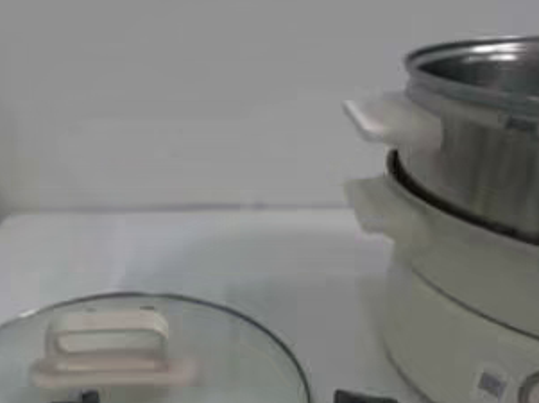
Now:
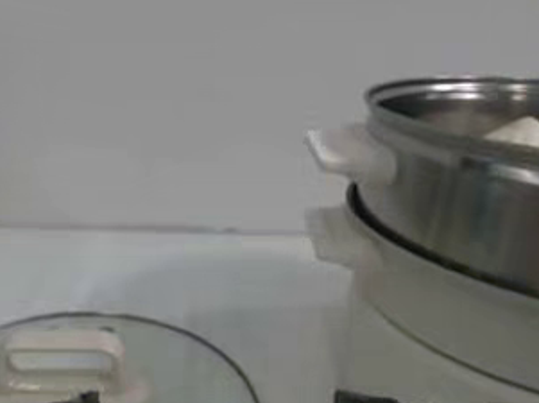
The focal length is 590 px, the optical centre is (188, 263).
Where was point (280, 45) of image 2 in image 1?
[306, 14]
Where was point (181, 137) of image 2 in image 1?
[209, 113]
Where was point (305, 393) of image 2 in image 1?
[348, 364]
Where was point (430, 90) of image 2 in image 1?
[471, 52]
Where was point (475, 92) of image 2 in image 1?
[516, 52]
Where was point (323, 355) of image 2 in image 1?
[364, 326]
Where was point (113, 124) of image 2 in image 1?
[140, 103]
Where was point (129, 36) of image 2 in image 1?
[153, 13]
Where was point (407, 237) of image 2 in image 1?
[453, 203]
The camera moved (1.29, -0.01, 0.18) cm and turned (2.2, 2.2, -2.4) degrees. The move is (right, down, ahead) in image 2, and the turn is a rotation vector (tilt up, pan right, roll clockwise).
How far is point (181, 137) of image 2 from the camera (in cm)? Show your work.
Match in image 1: (209, 113)
Lens distortion: small
With the camera's turn undone = (209, 113) rotated by (-2.2, -2.2, 2.4) degrees = (192, 138)
Parallax in x = 192 − 181 = 11 px
Pixels from centre = 192 − 188 = 4 px
Depth = (focal length × move right − pixels from centre × move ahead) / parallax = (590 × 1.29 − 4 × 0.18) / 11 = (761.1 − 0.72) / 11 = 760.38 / 11 = 69.1 cm
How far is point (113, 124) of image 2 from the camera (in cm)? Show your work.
Match in image 1: (140, 103)
Lens distortion: small
With the camera's turn undone = (140, 103) rotated by (-2.2, -2.2, 2.4) degrees = (124, 124)
Parallax in x = 124 − 113 = 11 px
Pixels from centre = 124 − 188 = -64 px
Depth = (focal length × move right − pixels from centre × move ahead) / parallax = (590 × 1.29 − (-64) × 0.18) / 11 = (761.1 − (-11.52)) / 11 = 772.62 / 11 = 70.2 cm
